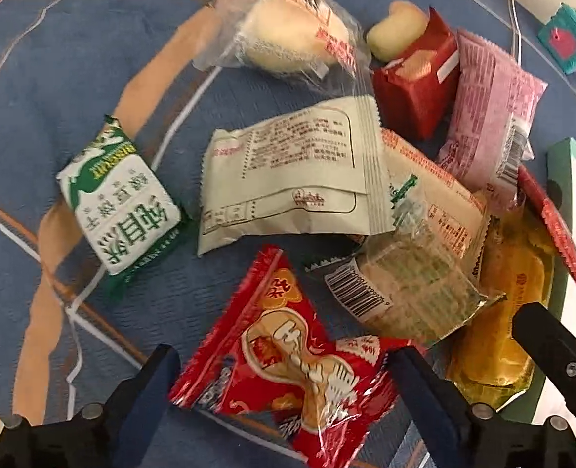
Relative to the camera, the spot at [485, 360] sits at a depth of 4.3 in.
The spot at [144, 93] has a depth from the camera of 5.9 in.
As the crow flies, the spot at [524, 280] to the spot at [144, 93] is 8.8 in.
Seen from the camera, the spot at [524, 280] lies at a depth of 4.4 in.
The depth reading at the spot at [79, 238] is 5.0 in.
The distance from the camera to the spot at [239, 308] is 4.2 in.
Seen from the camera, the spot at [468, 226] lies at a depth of 4.7 in.
